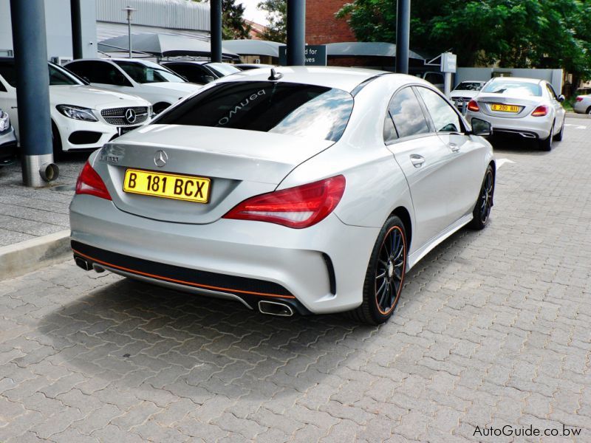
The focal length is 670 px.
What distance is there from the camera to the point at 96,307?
4.44 metres

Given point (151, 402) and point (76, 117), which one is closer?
point (151, 402)

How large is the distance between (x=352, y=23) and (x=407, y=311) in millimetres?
38608

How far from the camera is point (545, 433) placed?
305cm

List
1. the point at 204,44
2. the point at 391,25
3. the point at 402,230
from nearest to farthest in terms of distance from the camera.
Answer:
the point at 402,230
the point at 204,44
the point at 391,25

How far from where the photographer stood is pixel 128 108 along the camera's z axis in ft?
33.6

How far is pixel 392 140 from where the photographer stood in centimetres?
443

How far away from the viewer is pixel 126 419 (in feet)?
10.1

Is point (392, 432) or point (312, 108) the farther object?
point (312, 108)

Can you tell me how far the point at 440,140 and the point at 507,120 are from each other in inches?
358

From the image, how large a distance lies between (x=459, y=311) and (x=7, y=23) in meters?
20.4

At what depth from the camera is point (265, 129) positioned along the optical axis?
3967 millimetres

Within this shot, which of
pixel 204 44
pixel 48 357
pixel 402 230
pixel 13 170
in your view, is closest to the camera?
pixel 48 357

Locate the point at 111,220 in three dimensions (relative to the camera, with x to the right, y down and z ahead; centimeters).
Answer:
(-105, -1, 381)

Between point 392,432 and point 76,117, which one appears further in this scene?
point 76,117

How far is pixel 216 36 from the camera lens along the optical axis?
65.5 ft

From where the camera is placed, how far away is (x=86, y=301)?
14.9ft

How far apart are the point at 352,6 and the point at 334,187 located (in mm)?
40074

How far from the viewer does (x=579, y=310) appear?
4668mm

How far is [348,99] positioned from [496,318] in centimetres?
176

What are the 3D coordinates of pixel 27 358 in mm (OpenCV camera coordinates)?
(-1473, 754, 3674)

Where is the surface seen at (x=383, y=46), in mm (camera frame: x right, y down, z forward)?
(4821, -9622, 36781)

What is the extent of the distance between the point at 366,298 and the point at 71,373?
1.71m
